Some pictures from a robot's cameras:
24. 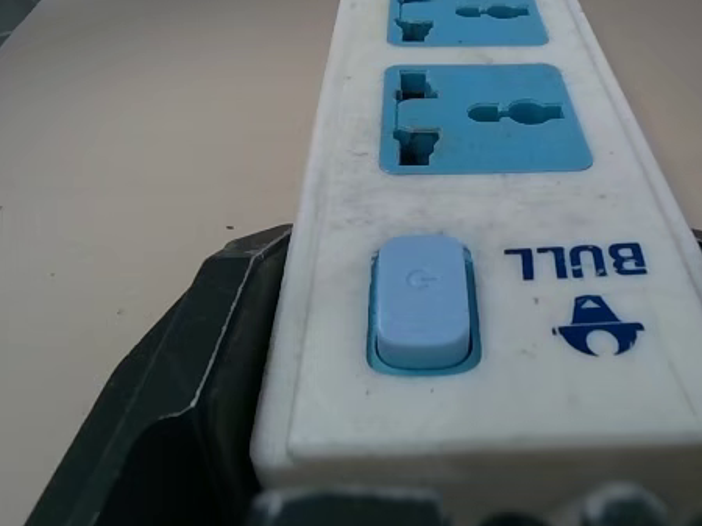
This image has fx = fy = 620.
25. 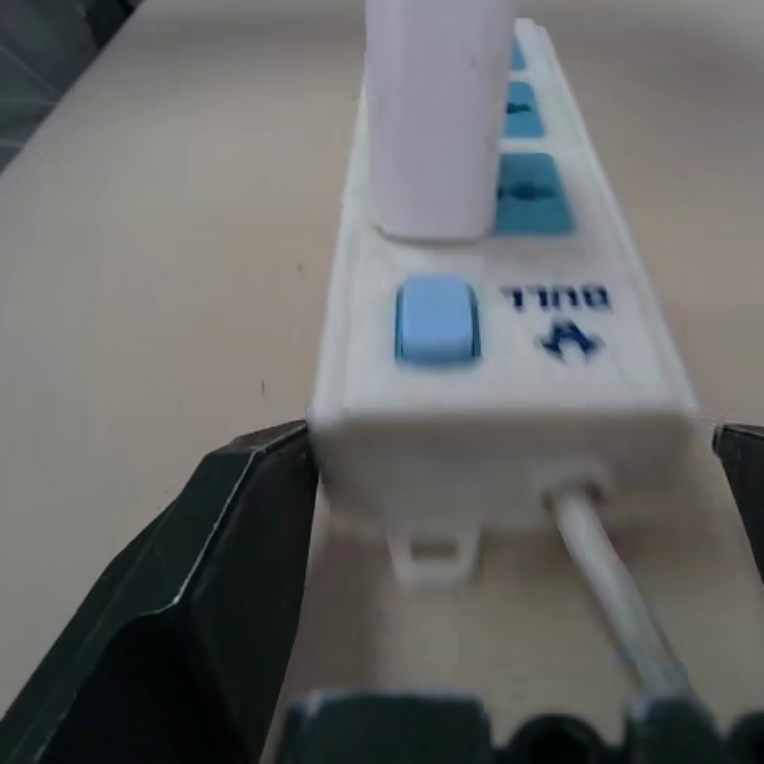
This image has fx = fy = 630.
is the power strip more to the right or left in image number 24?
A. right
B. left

A

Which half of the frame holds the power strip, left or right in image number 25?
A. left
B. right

B

